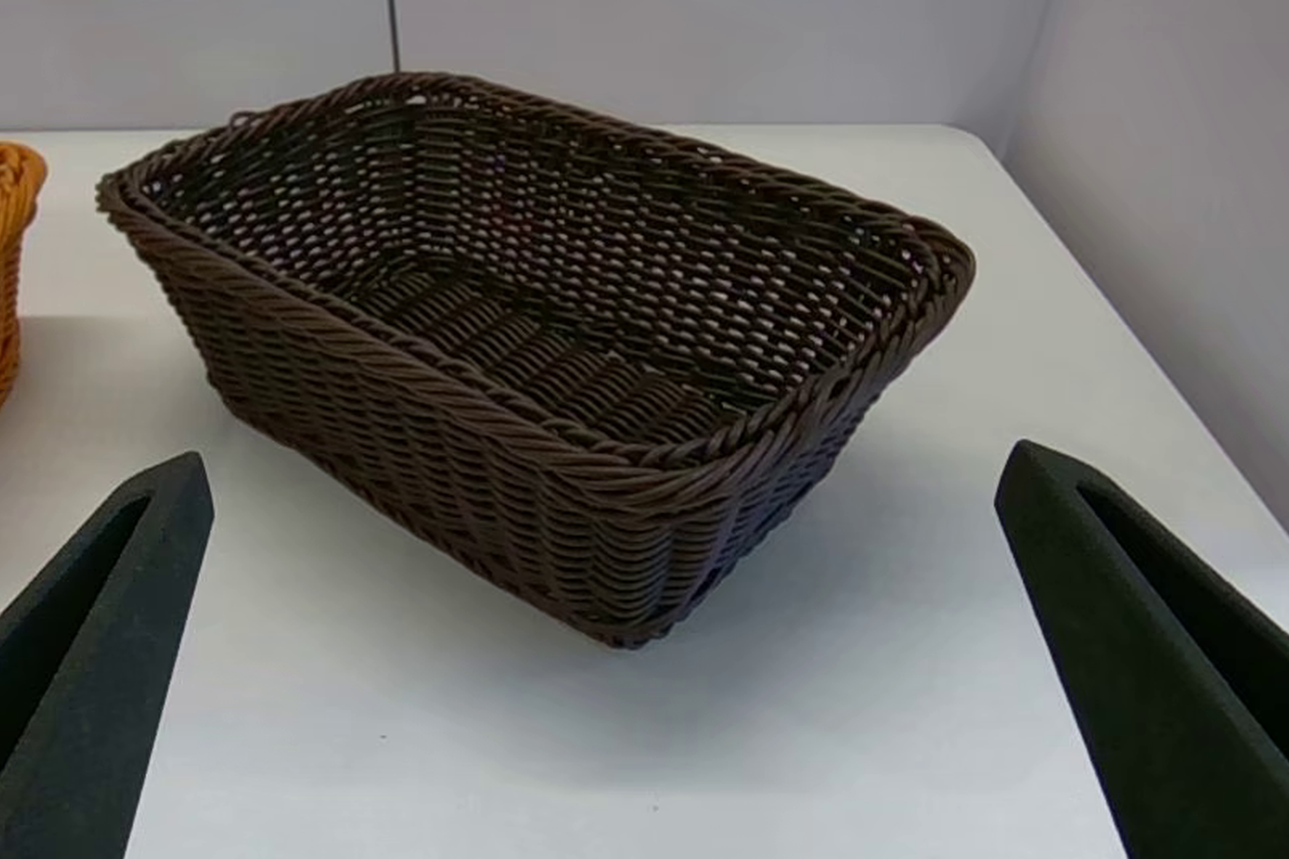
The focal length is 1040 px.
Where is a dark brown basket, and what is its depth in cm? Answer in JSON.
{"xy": [573, 322], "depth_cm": 54.3}
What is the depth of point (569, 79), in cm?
73.3
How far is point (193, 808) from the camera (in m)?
0.348
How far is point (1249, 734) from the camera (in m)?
0.082
